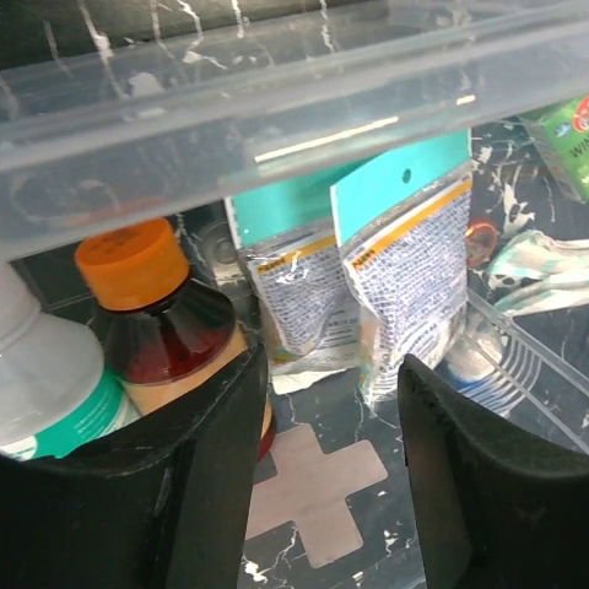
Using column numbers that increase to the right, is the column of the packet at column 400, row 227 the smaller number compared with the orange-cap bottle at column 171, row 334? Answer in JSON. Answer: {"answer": "no"}
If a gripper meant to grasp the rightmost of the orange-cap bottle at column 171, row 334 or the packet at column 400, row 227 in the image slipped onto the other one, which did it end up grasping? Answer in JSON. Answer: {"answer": "the orange-cap bottle"}
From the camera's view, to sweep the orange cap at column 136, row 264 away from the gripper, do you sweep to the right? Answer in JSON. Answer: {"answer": "no"}
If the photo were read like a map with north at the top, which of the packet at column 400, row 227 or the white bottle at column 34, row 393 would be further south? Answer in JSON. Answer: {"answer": "the white bottle"}
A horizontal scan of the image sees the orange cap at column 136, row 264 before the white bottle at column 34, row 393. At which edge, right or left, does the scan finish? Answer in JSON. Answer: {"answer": "left"}
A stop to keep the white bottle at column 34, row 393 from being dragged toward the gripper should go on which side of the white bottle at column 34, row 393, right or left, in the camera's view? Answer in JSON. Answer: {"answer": "right"}
